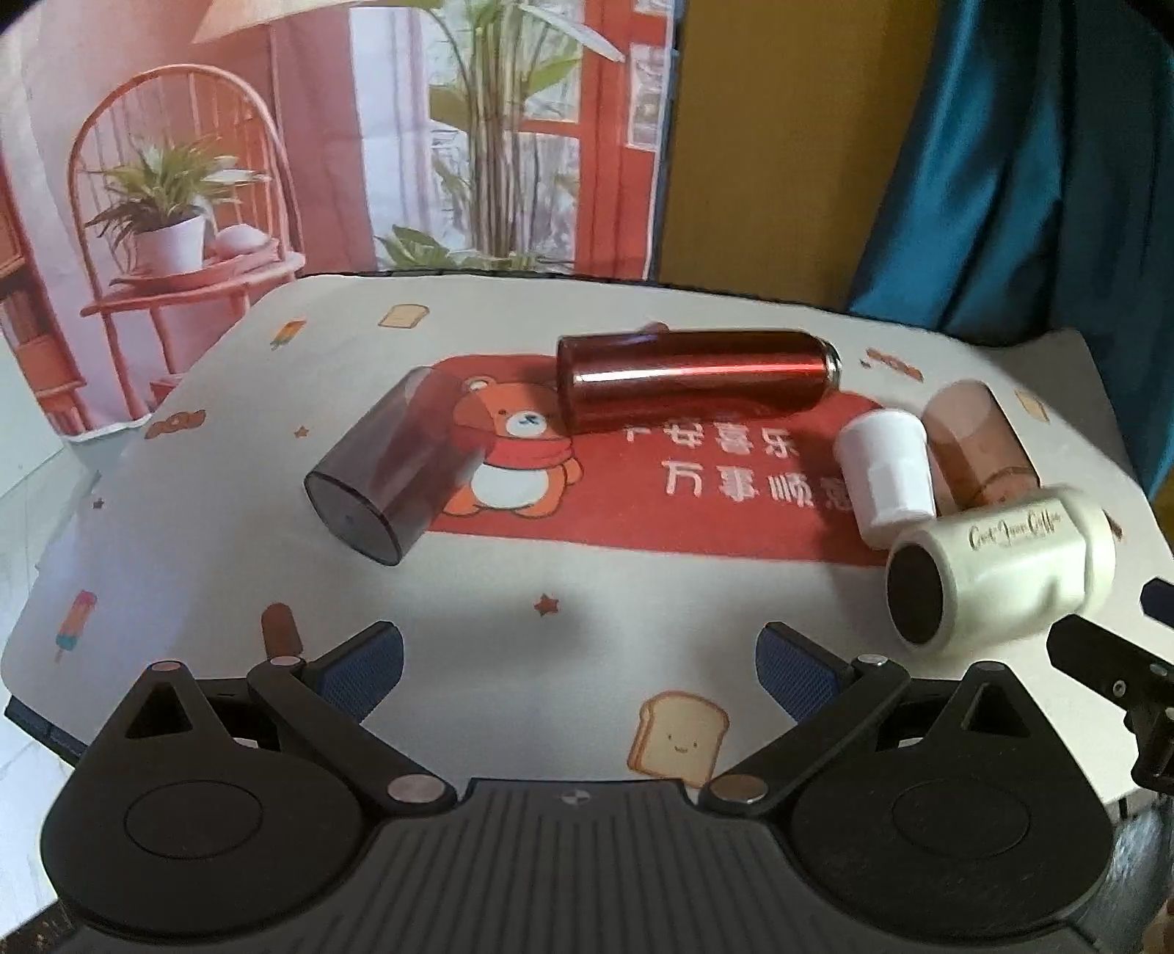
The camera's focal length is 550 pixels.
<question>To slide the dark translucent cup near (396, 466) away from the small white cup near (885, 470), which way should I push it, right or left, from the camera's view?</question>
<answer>left</answer>
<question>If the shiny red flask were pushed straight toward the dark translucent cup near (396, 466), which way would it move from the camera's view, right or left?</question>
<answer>left</answer>
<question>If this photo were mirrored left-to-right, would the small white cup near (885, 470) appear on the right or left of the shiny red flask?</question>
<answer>left</answer>
